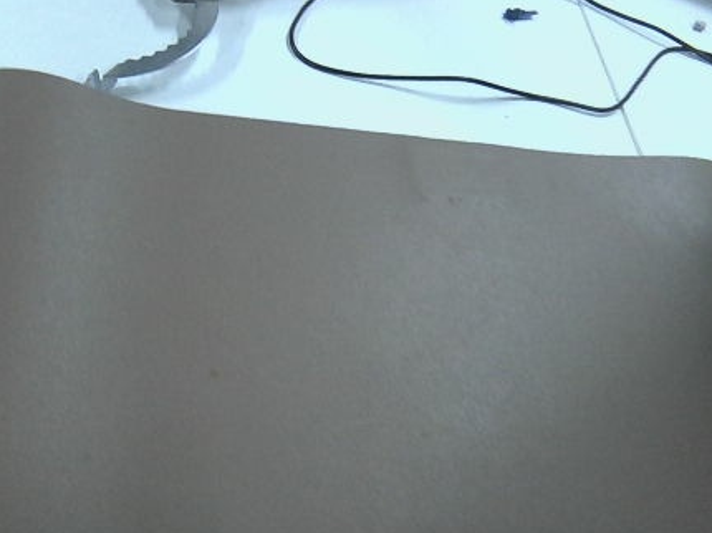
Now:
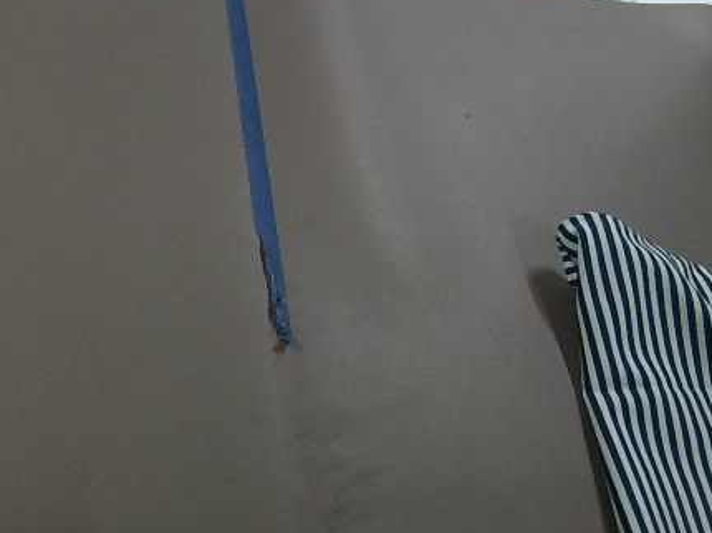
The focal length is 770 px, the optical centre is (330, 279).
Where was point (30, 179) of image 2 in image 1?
out of view
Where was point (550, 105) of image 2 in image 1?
[381, 344]
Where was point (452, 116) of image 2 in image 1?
[187, 373]
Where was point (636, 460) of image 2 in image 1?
out of view
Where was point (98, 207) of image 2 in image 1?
out of view
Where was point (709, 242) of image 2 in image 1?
out of view
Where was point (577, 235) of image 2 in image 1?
out of view
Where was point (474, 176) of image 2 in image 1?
[188, 500]
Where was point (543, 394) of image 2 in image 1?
out of view
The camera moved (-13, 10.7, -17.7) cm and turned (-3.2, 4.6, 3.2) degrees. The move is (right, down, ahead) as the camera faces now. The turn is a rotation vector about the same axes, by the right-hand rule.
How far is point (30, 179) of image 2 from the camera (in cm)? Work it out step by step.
In image 1: out of view, so can't triangulate
Estimated depth ≈ 33.1 cm
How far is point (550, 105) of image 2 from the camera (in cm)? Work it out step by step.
In image 1: (381, 344)
Lens distortion: small
Without the rotation = (381, 344) rotated by (3.2, -4.6, -3.2) degrees = (321, 300)
Disparity in x = 321 − 550 = -229 px
Pixels from centre = 321 − 330 = -9 px
Depth = (focal length × move right − pixels from centre × move ahead) / disparity = (770 × (-13) − (-9) × (-17.7)) / (-229) = (-10010 − 159.3) / (-229) = -10169.3 / (-229) = 44.4 cm
